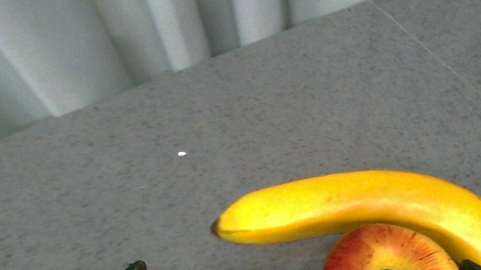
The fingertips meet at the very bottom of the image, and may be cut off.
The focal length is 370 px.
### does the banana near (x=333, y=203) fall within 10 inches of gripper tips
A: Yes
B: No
A

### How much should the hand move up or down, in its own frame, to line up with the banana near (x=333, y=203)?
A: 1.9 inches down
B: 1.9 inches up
A

